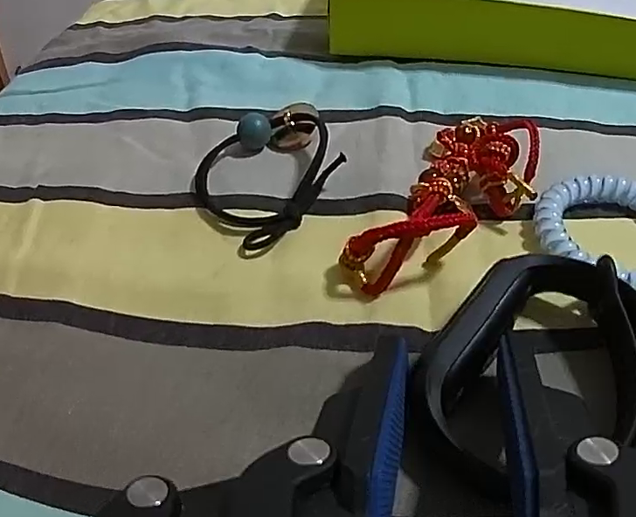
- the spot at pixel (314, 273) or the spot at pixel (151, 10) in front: spot at pixel (314, 273)
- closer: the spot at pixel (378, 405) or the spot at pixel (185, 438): spot at pixel (378, 405)
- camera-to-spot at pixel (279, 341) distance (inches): 5.4
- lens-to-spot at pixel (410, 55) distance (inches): 9.1
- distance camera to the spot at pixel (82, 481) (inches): 4.4
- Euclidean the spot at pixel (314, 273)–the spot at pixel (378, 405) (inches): 2.6
